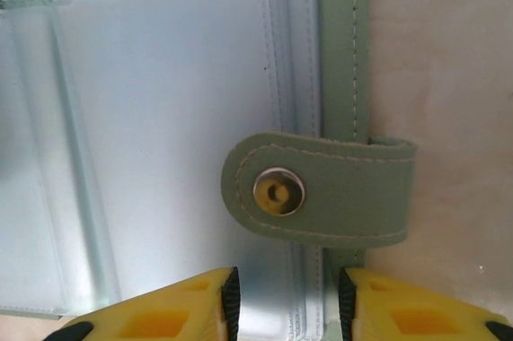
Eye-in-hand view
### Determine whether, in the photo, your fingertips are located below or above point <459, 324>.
In the photo, the fingertips are above point <459, 324>.

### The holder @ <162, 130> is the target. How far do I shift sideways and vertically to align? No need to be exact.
Go 32 millimeters to the left and 38 millimeters up.

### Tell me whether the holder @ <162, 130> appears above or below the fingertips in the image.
In the image, the holder @ <162, 130> is above the fingertips.

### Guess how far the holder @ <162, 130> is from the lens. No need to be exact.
The depth is 89 millimeters.

